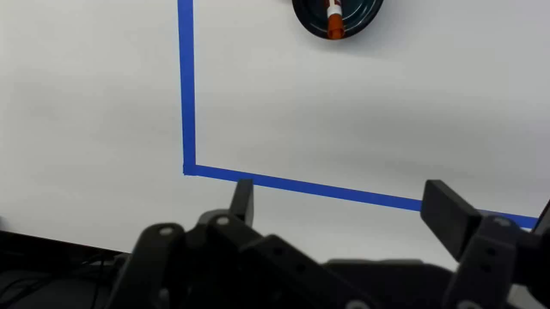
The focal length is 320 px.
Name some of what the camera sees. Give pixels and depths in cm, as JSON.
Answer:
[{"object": "mug", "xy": [309, 21], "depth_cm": 36.8}]

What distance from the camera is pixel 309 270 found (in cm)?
8.4

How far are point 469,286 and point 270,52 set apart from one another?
1.464 ft

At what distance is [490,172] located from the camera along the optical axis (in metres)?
0.507

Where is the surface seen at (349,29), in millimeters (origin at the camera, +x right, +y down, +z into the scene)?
(84, -145, 362)

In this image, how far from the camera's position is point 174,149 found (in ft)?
1.901

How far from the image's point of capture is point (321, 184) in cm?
56.3

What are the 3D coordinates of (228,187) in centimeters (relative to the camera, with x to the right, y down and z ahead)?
(-9.1, 6.0, 59.8)

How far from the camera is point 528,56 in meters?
0.429

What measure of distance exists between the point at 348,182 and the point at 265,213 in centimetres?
17.3

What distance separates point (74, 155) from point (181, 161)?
0.223 metres

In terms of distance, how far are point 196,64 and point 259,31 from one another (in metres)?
0.115

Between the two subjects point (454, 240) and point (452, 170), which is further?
point (452, 170)

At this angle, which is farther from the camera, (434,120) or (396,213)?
(396,213)

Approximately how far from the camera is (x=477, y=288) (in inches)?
2.96

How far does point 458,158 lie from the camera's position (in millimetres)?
505

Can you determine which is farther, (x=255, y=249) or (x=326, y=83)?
(x=326, y=83)

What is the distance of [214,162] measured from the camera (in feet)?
1.901
